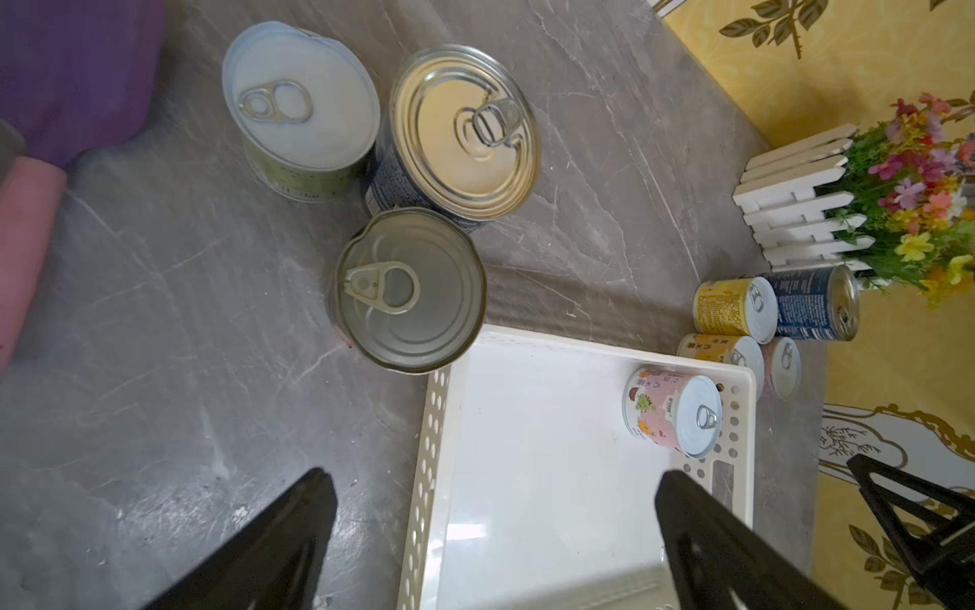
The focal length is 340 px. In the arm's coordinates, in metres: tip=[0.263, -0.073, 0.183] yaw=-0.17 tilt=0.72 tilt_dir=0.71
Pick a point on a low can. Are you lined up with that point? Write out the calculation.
Low can: pixel (672, 403)
Spot straight below the gripper: (371, 384)
Offset right in the picture ~ 0.264 m
Offset up in the picture ~ -0.031 m
Picture right, in the arm's axes = (cos(yaw), sin(yaw)) = (cos(-0.17), sin(-0.17)) = (0.986, -0.169)
Picture up, in the arm's axes = (-sin(yaw), cos(yaw)) = (0.169, 0.986)
Move = offset right * picture right + offset up * picture up = 0.264 * (0.986, -0.169) + (-0.031) * (0.169, 0.986) = (0.255, -0.075) m
Target = tip + move = (0.263, -0.073) + (0.255, -0.075) = (0.518, -0.148) m
Distance to move = sqrt(0.255**2 + (-0.075)**2) = 0.266 m
Lined up (within 0.02 m)? 0.266 >= 0.02, so no
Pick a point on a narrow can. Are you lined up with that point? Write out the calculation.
Narrow can: pixel (455, 161)
Spot straight below the gripper: (371, 384)
Offset right in the picture ~ 0.019 m
Offset up in the picture ~ 0.120 m
Picture right, in the arm's axes = (cos(yaw), sin(yaw)) = (cos(-0.17), sin(-0.17)) = (0.986, -0.169)
Picture up, in the arm's axes = (-sin(yaw), cos(yaw)) = (0.169, 0.986)
Move = offset right * picture right + offset up * picture up = 0.019 * (0.986, -0.169) + 0.120 * (0.169, 0.986) = (0.039, 0.115) m
Target = tip + move = (0.263, -0.073) + (0.039, 0.115) = (0.302, 0.042) m
Distance to move = sqrt(0.039**2 + 0.115**2) = 0.121 m
Lined up (within 0.02 m)? 0.121 >= 0.02, so no
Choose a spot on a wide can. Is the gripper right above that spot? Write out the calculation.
Wide can: pixel (299, 90)
Spot straight below the gripper: (371, 384)
Offset right in the picture ~ -0.052 m
Offset up in the picture ~ 0.161 m
Picture right, in the arm's axes = (cos(yaw), sin(yaw)) = (cos(-0.17), sin(-0.17)) = (0.986, -0.169)
Picture up, in the arm's axes = (-sin(yaw), cos(yaw)) = (0.169, 0.986)
Move = offset right * picture right + offset up * picture up = -0.052 * (0.986, -0.169) + 0.161 * (0.169, 0.986) = (-0.024, 0.168) m
Target = tip + move = (0.263, -0.073) + (-0.024, 0.168) = (0.239, 0.095) m
Distance to move = sqrt((-0.024)**2 + 0.168**2) = 0.170 m
Lined up (within 0.02 m)? 0.170 >= 0.02, so no
